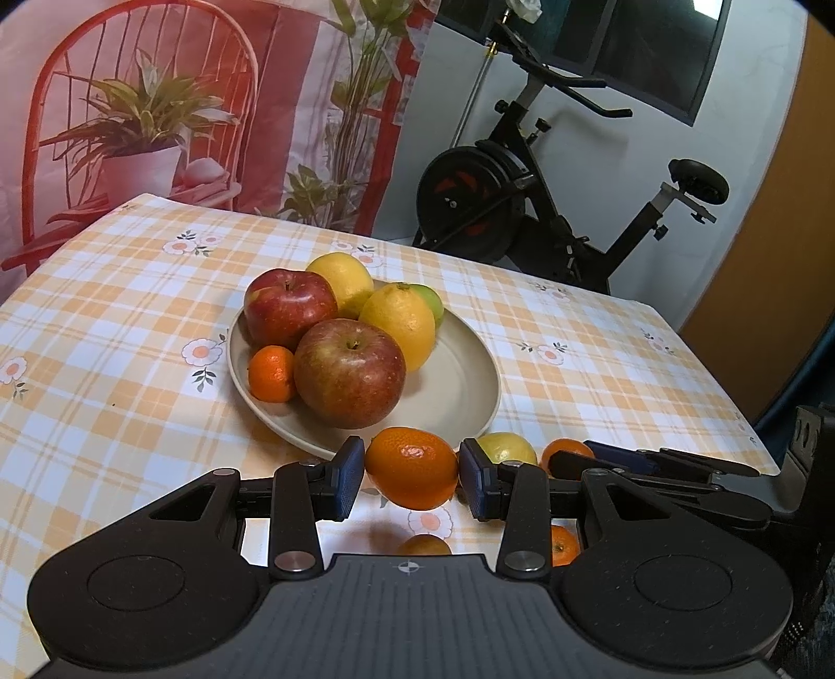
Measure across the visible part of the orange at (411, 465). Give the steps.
Actual size: about 3.1 cm
Opposite edges: (399, 504), (423, 431)
Size in the image = sqrt((423 - 399)^2 + (504 - 431)^2) = 77 px
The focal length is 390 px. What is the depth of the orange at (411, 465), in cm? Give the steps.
Depth = focal length * actual size / size in the image = 390 * 3.1 / 77 = 15.7 cm
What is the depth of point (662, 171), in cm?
107.6
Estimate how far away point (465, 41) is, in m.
1.218
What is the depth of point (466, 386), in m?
0.299
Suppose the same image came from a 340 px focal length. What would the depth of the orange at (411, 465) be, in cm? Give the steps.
Depth = focal length * actual size / size in the image = 340 * 3.1 / 77 = 13.7 cm
